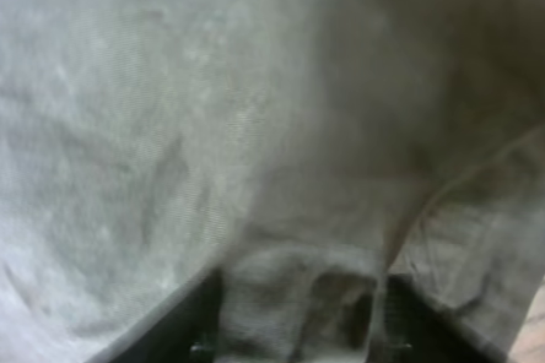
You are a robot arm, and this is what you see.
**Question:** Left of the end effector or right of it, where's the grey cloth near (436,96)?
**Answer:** right

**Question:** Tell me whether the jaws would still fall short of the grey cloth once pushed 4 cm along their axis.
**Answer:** no

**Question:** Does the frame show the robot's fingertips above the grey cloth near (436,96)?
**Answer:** no

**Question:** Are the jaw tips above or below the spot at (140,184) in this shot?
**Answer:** below

